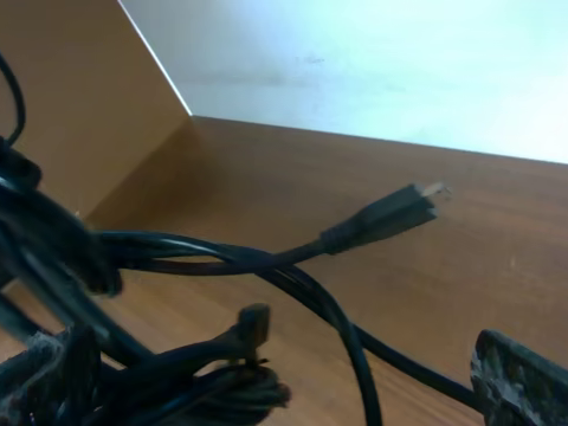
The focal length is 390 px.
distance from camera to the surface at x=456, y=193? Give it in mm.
606 mm
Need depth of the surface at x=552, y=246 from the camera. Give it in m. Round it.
0.49 m
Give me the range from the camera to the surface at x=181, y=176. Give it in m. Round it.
0.93 m
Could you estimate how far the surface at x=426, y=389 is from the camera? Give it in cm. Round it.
44 cm
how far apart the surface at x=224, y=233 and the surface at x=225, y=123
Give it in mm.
402 mm
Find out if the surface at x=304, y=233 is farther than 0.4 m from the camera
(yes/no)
yes
